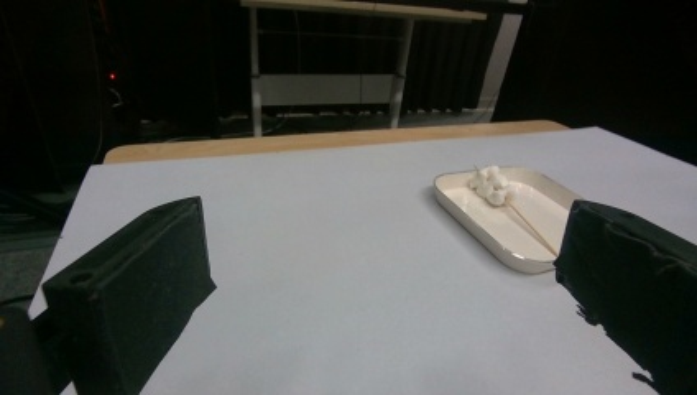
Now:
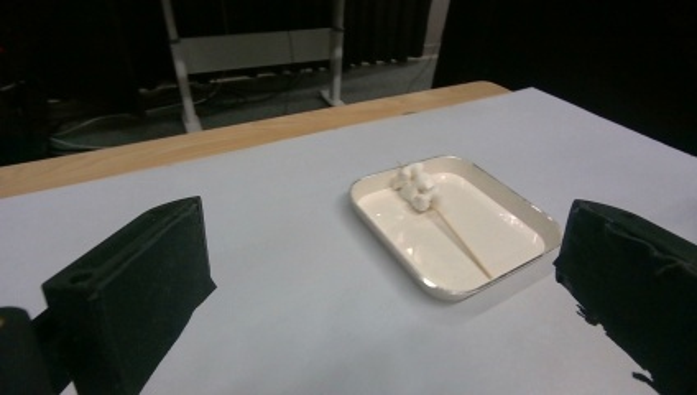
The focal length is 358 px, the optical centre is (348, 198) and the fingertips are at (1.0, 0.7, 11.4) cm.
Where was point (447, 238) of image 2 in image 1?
[520, 228]
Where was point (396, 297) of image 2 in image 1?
[477, 263]
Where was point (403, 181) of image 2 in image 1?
[480, 181]
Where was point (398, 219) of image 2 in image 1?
[477, 209]
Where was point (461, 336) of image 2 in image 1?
[536, 299]
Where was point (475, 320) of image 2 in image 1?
[549, 289]
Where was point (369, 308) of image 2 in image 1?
[454, 268]
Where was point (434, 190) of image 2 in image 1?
[509, 188]
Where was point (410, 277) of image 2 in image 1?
[488, 250]
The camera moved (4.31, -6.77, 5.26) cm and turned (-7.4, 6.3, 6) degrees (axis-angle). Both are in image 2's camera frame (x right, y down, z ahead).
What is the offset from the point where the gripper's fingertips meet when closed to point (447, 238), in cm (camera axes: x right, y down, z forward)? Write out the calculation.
In image 1: (520, 228)
Lens distortion: small
With the camera's turn undone = (520, 228) rotated by (7.4, -6.3, -6) degrees = (474, 166)
Shift in y = 166 - 238 = -72 px
Pixels from centre = 166 - 198 = -32 px
Depth = (focal length × move down - pixels from centre × move ahead) / shift = (358 × (-6.77) - (-32) × 5.26) / (-72) = (-2423.66 - (-168.32)) / (-72) = -2255.34 / (-72) = 31.3 cm
Right of the camera = (x - centre x) × depth / focal length = (447 - 348) × 31.3 / 358 = 8.7 cm
Down from the camera = (y - centre y) × depth / focal length = (238 - 198) × 31.3 / 358 = 3.5 cm
Offset = (right, down, depth) - fingertips = (8.7, 3.5, 31.3) - (1.0, 0.7, 11.4) = (7.7, 2.8, 19.9) cm
Between the fingers? no
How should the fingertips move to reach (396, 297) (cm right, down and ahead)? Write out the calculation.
In image 1: (477, 263)
Lens distortion: small
With the camera's turn undone = (477, 263) rotated by (7.4, -6.3, -6) degrees = (436, 204)
Shift in y = 204 - 297 = -93 px
Pixels from centre = 204 - 198 = 6 px
Depth = (focal length × move down - pixels from centre × move ahead) / shift = (358 × (-6.77) - 6 × 5.26) / (-93) = (-2423.66 - 31.56) / (-93) = -2455.22 / (-93) = 26.4 cm
Right of the camera = (x - centre x) × depth / focal length = (396 - 348) × 26.4 / 358 = 3.5 cm
Down from the camera = (y - centre y) × depth / focal length = (297 - 198) × 26.4 / 358 = 7.3 cm
Offset = (right, down, depth) - fingertips = (3.5, 7.3, 26.4) - (1.0, 0.7, 11.4) = (2.5, 6.6, 15.0) cm
Between the fingers? no
